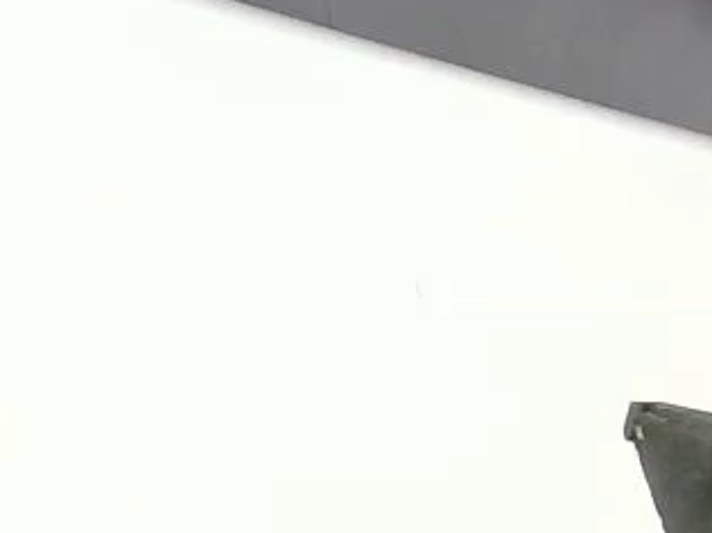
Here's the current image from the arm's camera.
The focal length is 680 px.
1. Tell me how far into the scene the point at 667,459 sits, measured from the camera. (Unit: mm) No need to be exact. Leave out the unit.
88
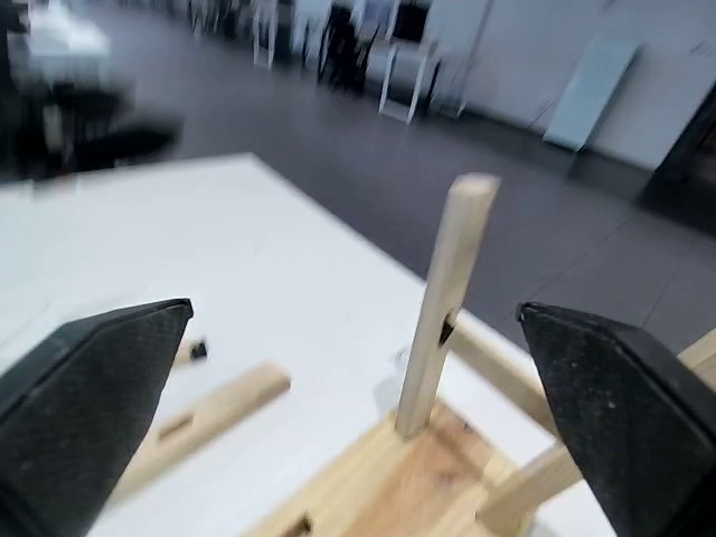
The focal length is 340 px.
2. Tell me how far into the scene the point at 433,471 sits, measured from the camera. (Unit: mm) No need to be exact. Leave out the unit.
294
